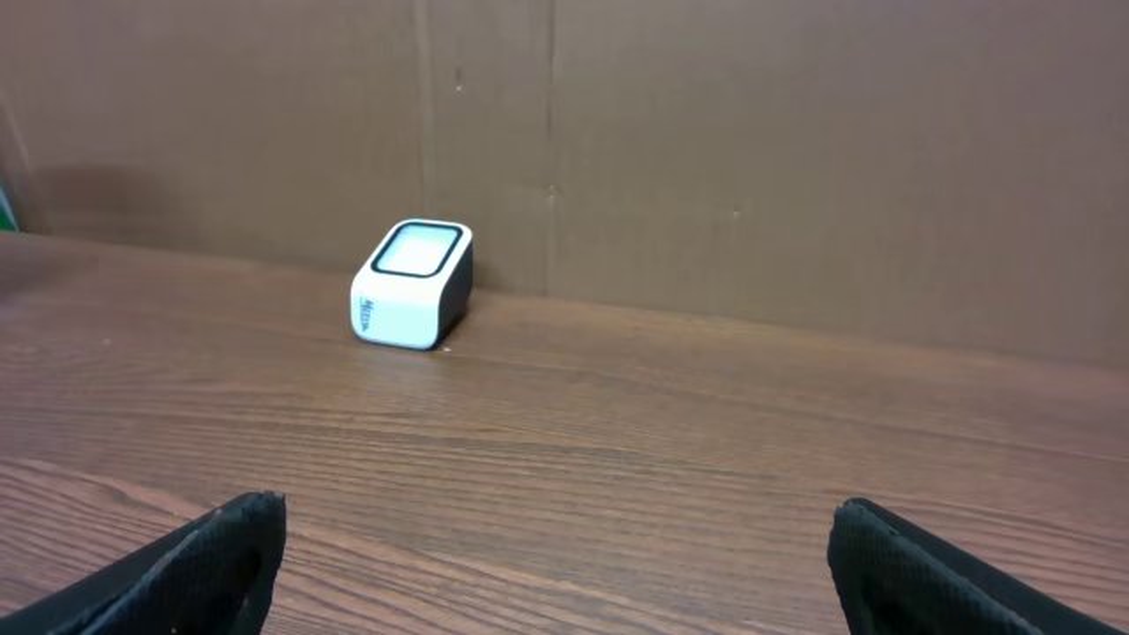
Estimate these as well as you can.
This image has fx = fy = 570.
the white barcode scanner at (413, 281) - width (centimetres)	11
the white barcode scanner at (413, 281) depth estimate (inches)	21
